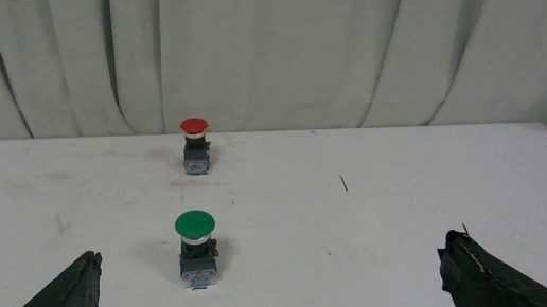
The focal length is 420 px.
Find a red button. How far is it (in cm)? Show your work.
Pixel: (193, 126)
Edge pixels: (180, 125), (207, 125)
Size in pixels = 207 - 180 = 27 px
True size ~ 3.7 cm
Depth = focal length * true size / size in pixels = 420 * 3.7 / 27 = 57.6 cm
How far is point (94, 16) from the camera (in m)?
0.580
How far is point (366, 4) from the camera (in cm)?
58.6
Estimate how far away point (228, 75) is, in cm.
64.5
